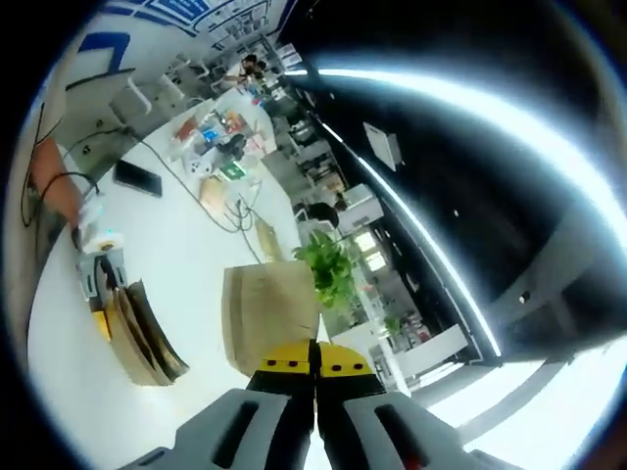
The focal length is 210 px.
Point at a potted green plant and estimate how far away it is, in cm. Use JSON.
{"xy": [323, 255], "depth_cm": 83.4}
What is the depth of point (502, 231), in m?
1.963
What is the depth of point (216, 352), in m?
0.387
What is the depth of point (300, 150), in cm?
620.8
